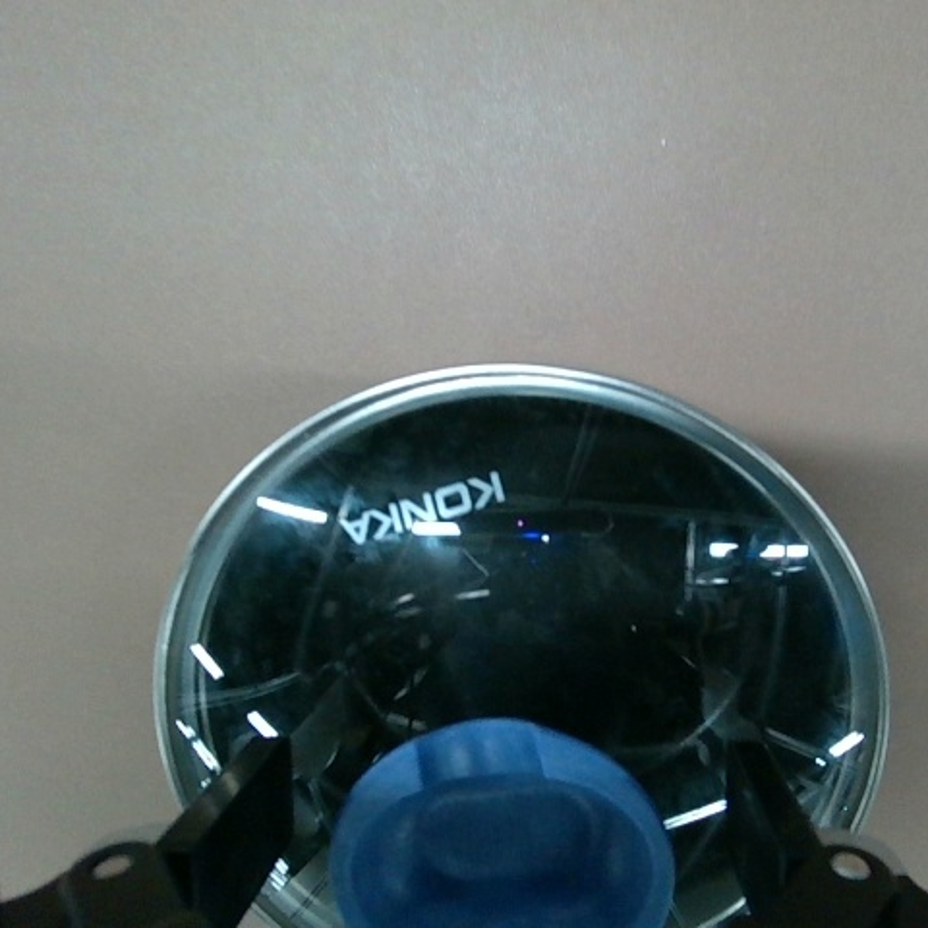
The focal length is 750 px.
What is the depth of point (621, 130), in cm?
23.3
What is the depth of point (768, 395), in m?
0.247
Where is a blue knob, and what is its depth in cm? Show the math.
Pixel: (503, 828)
Edge pixels: (339, 823), (660, 823)
Size in pixels = 660 - 339 = 321 px
Physical size ≈ 5.8 cm
Distance from the camera = focal length · physical size / size in pixels = 750 · 5.8 / 321 = 13.6 cm
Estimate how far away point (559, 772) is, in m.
0.135
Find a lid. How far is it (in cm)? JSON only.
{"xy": [524, 638], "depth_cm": 17.9}
